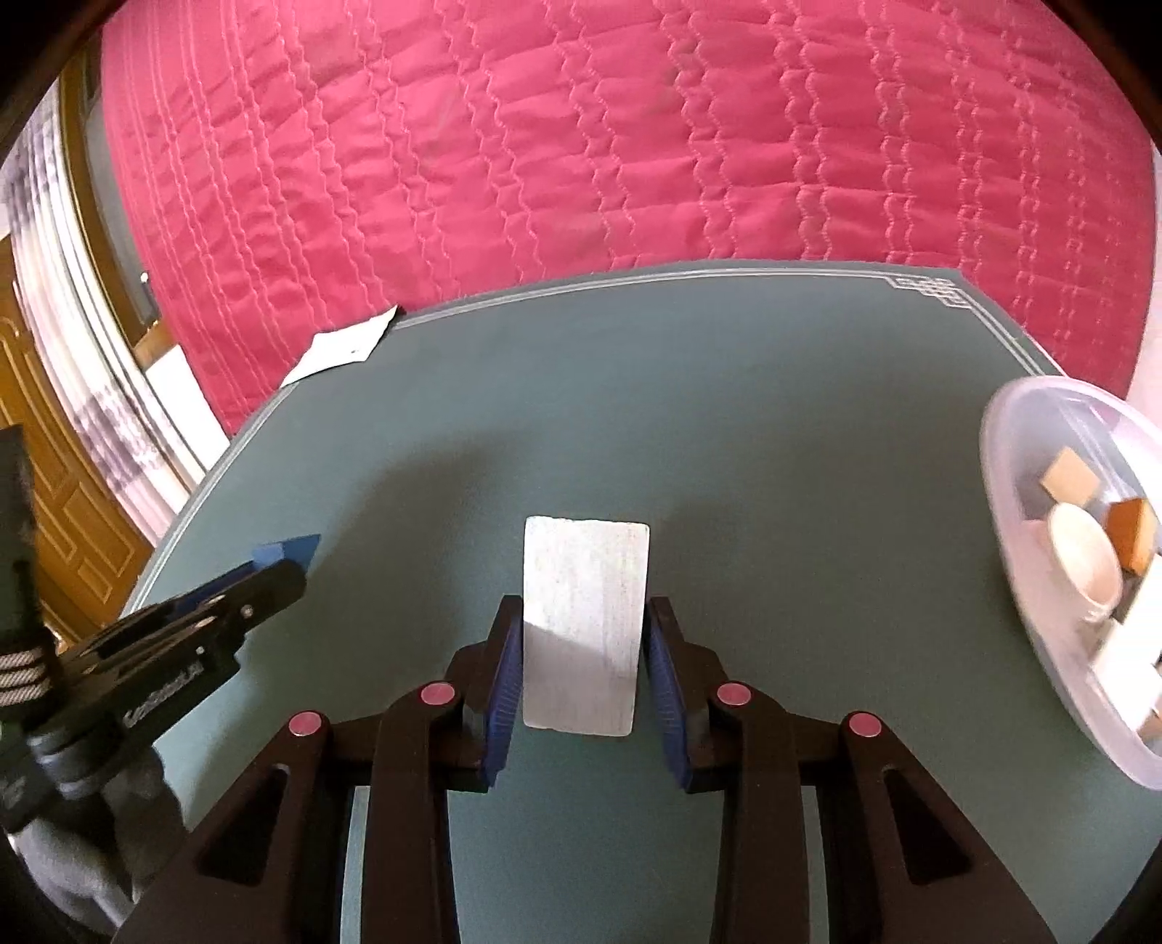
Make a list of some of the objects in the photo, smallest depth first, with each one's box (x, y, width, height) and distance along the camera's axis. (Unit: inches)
- white paper: [523, 517, 126, 219], 4.1 in
- white paper: [280, 306, 117, 81], 17.5 in

